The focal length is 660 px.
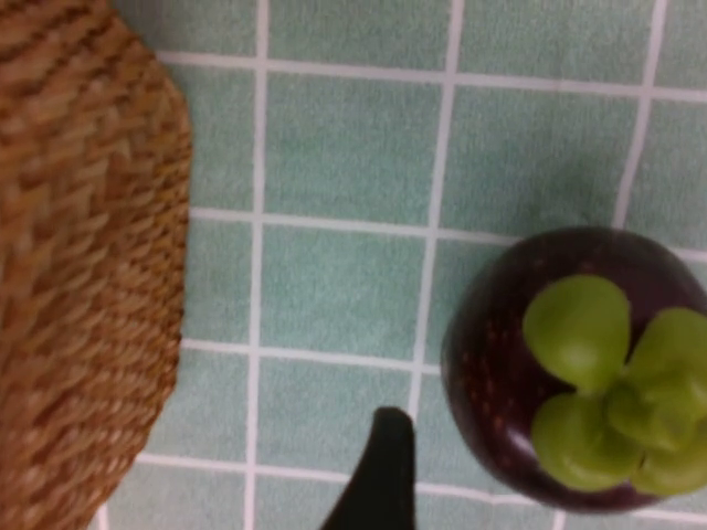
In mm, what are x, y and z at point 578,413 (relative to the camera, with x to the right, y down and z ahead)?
(44, 26, 125)

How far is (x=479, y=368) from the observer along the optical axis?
13.9 cm

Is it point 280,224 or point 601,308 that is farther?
point 280,224

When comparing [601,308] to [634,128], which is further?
[634,128]

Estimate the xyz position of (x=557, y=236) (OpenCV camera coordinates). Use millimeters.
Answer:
(46, -8, 143)

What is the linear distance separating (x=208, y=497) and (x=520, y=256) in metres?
0.122

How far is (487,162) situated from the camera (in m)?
0.166

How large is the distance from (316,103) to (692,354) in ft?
0.330

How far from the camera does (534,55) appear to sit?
6.22 inches

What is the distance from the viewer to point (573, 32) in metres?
0.156

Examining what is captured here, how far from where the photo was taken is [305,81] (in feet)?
0.540

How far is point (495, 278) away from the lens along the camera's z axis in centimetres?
14.4

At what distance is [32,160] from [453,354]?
0.302 ft

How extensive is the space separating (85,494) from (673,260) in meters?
0.130

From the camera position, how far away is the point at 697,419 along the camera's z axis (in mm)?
117

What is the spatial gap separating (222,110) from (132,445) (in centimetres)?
8.5

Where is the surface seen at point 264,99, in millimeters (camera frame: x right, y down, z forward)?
(-20, -43, 167)

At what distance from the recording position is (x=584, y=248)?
138 millimetres

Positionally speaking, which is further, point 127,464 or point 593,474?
point 127,464

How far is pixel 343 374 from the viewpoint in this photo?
18.6cm
